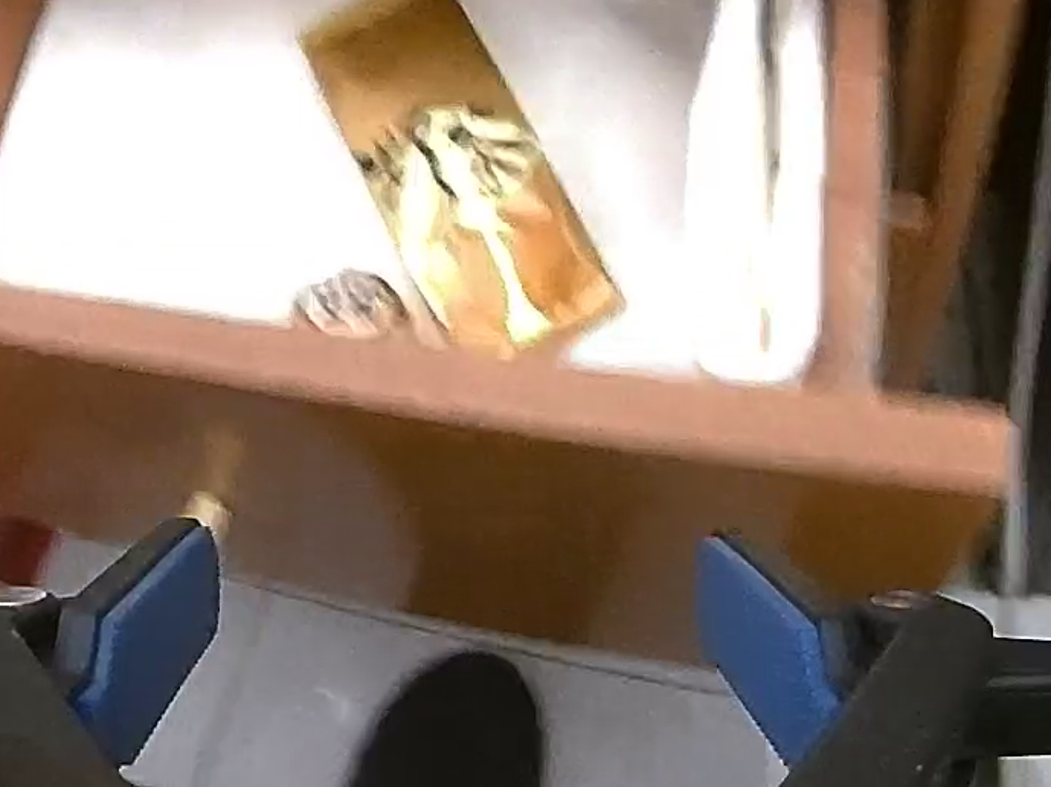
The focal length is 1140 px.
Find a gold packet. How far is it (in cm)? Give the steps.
Position in the image: (469, 199)
Endpoints: (379, 212), (532, 132)
Apparent size = sqrt((532 - 379)^2 + (212 - 132)^2) = 173 px
Physical size ≈ 5.3 cm
Distance from the camera = focal length * physical size / apparent size = 1140 * 5.3 / 173 = 34.9 cm
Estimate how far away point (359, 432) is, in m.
0.217
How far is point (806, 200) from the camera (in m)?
0.265
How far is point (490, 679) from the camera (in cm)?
55.5
